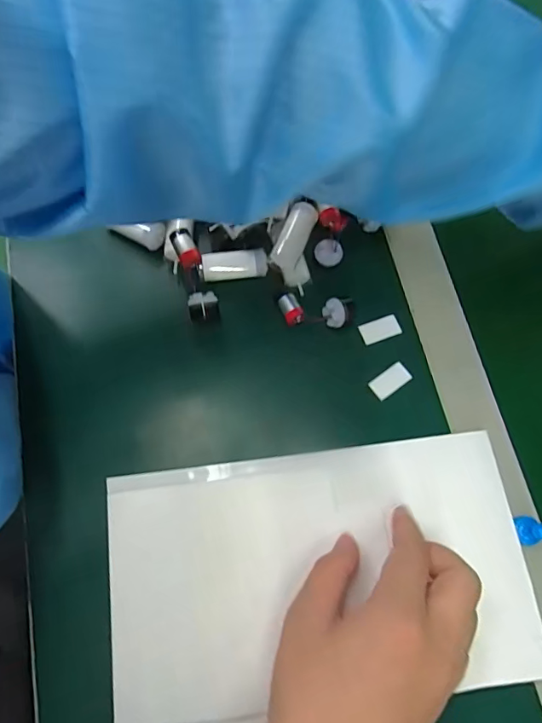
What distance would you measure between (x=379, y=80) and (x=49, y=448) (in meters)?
0.326

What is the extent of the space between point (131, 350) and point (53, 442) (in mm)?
91

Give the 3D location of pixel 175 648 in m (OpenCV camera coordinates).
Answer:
(-0.060, 0.178, 0.295)

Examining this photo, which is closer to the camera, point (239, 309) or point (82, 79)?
point (82, 79)

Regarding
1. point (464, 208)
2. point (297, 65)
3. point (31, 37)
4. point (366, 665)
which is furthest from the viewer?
point (464, 208)

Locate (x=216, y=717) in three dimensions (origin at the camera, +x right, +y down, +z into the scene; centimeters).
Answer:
(-3.2, 20.8, 27.7)

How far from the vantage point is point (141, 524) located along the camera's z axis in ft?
1.020

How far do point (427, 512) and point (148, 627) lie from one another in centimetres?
19.2

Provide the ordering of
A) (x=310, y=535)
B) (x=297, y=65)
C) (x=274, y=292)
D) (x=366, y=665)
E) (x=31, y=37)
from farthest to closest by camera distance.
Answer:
(x=274, y=292), (x=310, y=535), (x=366, y=665), (x=297, y=65), (x=31, y=37)

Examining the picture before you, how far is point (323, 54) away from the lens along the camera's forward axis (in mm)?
197

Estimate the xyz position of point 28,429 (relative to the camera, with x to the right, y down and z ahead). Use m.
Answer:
(-0.181, 0.051, 0.354)

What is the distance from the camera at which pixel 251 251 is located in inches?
14.02

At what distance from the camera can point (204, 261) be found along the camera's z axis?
1.159 ft

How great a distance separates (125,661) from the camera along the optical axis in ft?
0.954

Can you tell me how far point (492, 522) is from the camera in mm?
305

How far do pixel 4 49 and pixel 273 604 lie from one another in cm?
30.6

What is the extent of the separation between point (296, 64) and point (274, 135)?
0.093 feet

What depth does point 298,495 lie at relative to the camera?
316mm

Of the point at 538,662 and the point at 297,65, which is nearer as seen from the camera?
the point at 297,65

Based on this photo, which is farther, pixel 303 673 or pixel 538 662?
pixel 538 662

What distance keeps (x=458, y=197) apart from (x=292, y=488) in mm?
207

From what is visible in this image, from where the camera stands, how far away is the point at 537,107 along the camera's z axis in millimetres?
240

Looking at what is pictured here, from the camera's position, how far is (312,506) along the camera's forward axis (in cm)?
31.4
